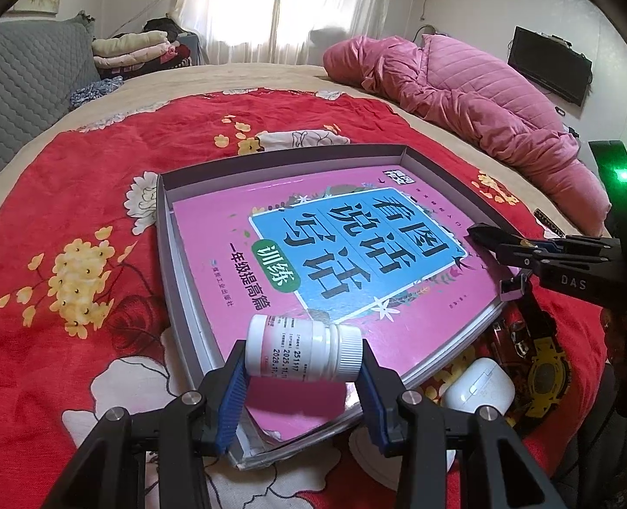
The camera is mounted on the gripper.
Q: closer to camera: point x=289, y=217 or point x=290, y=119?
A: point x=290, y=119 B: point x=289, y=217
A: B: point x=289, y=217
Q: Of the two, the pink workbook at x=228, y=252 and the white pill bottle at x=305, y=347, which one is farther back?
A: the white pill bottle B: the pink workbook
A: B: the pink workbook
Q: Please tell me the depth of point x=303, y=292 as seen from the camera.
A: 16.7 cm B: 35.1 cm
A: A: 16.7 cm
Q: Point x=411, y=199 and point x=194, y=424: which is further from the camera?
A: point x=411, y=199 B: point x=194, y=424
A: A: point x=411, y=199
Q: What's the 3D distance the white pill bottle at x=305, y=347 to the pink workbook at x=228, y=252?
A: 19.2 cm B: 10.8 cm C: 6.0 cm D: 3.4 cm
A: B: 10.8 cm
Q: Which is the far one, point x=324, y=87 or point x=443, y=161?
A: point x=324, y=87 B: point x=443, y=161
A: A: point x=324, y=87
